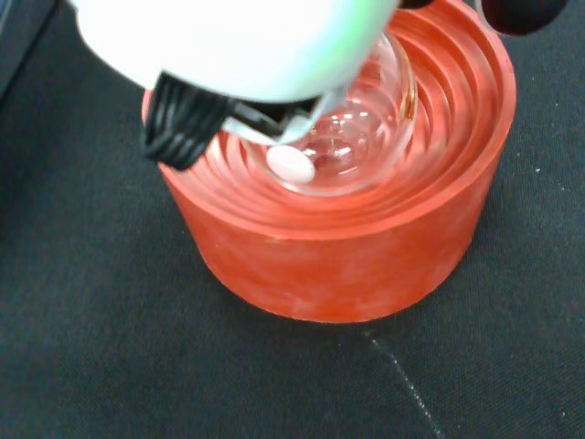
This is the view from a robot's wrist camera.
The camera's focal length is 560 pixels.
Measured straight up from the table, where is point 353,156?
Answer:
It's 3.9 cm up.
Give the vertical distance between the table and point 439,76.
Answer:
Its height is 3.7 cm.
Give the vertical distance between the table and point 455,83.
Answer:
Its height is 3.9 cm.
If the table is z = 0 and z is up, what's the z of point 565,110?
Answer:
Its height is 0.0 cm.
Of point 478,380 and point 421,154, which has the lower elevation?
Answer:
Point 478,380 is lower.
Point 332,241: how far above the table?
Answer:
Its height is 4.6 cm.
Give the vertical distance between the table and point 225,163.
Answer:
Its height is 3.5 cm.
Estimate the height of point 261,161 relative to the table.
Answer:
Its height is 3.6 cm.
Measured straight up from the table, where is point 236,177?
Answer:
Its height is 3.3 cm.
